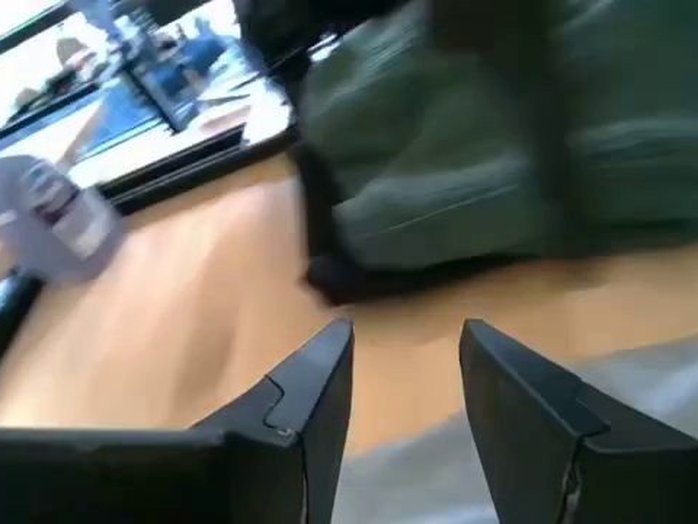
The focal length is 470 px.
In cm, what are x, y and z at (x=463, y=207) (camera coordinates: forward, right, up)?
(27.7, 6.7, 3.2)

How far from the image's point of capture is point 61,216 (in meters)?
0.490

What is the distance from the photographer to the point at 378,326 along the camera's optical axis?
0.314 metres

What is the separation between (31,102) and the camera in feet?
5.796

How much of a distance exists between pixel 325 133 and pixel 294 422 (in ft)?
1.109

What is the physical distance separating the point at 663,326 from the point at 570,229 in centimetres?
7.0

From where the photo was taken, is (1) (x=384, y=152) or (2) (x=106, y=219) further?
(2) (x=106, y=219)

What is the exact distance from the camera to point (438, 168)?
334 millimetres

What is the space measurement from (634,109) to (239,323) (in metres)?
0.301

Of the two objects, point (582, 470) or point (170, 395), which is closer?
point (582, 470)

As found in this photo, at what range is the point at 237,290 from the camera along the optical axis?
402 mm

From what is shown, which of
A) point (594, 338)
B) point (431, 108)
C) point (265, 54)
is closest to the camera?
point (594, 338)

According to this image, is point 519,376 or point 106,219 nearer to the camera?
point 519,376

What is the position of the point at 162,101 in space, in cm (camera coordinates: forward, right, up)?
(203.0, -80.0, 68.8)

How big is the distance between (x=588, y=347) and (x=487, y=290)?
70mm

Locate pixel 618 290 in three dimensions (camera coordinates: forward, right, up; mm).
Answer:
(261, 152, -16)

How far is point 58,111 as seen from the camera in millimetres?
1652

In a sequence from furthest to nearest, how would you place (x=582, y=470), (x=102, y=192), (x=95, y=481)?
(x=102, y=192) > (x=582, y=470) > (x=95, y=481)

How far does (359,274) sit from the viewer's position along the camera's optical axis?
0.311 m

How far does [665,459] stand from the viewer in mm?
46

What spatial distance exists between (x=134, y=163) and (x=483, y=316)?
53.5 centimetres

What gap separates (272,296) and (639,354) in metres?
0.255

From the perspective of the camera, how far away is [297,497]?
60mm
